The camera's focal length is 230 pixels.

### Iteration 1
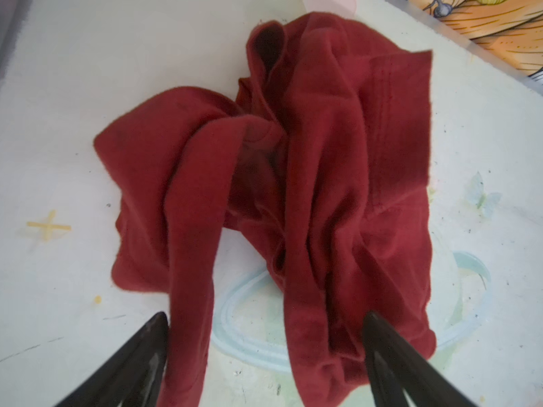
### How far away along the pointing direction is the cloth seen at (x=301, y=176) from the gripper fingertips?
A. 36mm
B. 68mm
A

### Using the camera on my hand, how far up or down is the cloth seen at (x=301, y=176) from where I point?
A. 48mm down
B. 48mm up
B

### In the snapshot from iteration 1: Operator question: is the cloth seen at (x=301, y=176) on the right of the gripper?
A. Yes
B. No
A


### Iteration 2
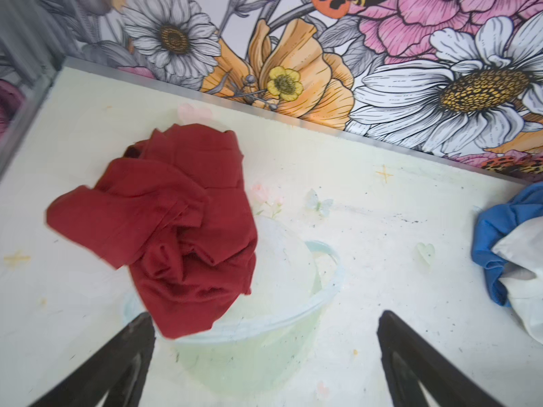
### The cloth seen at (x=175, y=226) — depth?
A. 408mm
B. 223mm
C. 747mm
B

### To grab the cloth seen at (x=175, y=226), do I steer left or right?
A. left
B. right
A

